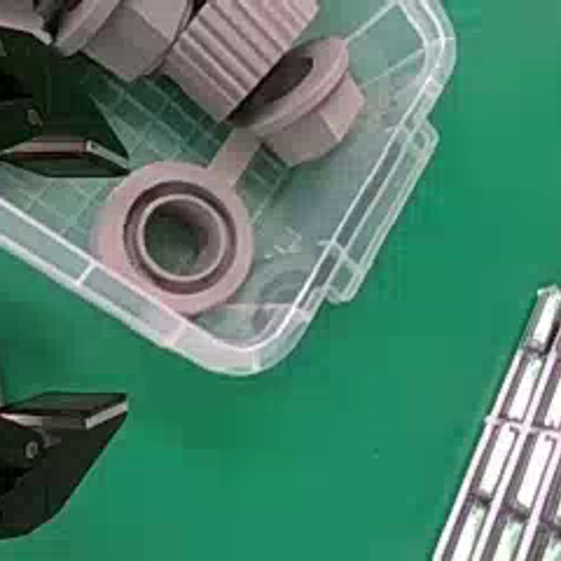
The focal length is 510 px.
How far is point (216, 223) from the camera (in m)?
0.339
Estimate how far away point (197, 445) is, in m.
0.378
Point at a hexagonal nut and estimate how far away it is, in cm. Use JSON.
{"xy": [309, 139], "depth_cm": 36.0}
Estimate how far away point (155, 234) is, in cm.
35.8
